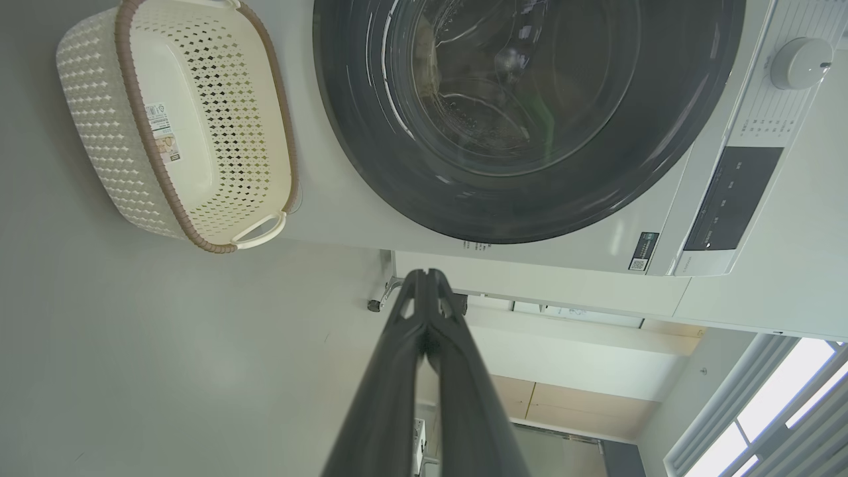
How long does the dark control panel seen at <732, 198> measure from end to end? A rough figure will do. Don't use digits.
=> Fourteen centimetres
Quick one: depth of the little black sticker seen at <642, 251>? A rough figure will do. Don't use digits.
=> Forty-six centimetres
